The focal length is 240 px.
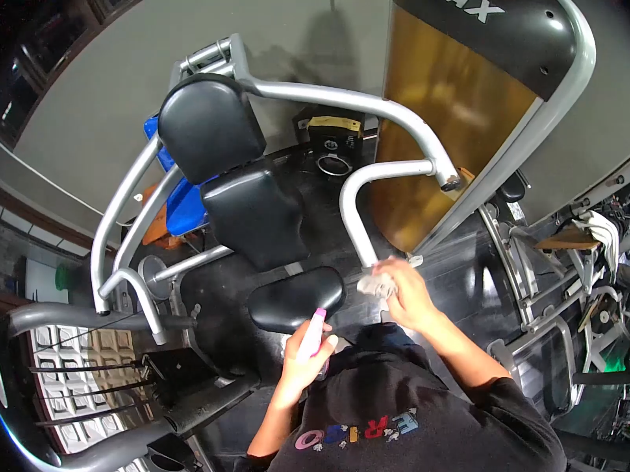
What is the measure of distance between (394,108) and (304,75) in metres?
0.918

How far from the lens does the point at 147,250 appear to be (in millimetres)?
1448

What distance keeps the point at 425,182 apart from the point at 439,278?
0.728 meters

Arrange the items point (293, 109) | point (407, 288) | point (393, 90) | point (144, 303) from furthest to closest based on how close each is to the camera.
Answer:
point (293, 109)
point (393, 90)
point (144, 303)
point (407, 288)

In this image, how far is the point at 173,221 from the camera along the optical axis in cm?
113.2

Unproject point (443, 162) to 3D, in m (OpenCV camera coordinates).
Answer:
(0.269, -0.160, 0.446)

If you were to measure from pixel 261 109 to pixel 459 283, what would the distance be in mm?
1583

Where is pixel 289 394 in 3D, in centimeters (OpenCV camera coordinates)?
(-4.5, 25.2, 32.7)

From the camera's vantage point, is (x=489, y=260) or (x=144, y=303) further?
(x=489, y=260)

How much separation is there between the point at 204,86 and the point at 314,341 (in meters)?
0.581

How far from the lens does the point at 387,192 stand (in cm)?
101.8

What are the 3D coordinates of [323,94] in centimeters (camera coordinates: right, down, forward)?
(1.4, -34.1, 51.0)

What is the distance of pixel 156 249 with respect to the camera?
156.3cm

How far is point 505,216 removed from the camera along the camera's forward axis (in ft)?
4.557

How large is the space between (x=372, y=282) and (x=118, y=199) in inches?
28.26

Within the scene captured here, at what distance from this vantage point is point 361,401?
0.269 metres

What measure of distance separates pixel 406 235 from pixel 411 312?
1.026 m

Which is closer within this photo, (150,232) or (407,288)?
(407,288)

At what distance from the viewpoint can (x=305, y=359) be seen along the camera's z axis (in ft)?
1.073

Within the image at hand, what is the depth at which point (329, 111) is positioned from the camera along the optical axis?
1233mm

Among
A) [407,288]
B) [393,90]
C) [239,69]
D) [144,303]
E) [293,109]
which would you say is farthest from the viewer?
[293,109]

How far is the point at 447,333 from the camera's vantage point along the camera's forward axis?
329mm
